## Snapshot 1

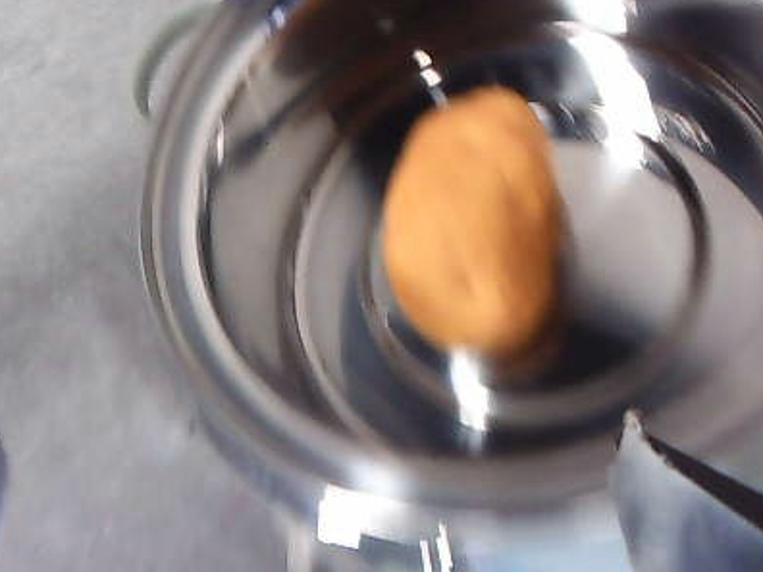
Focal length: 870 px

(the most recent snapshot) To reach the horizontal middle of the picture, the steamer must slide right.
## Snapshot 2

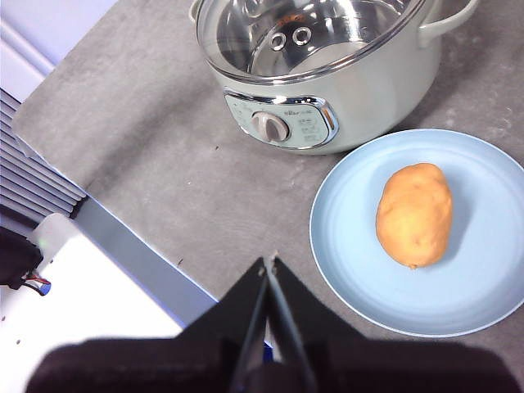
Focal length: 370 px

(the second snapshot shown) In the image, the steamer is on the right.
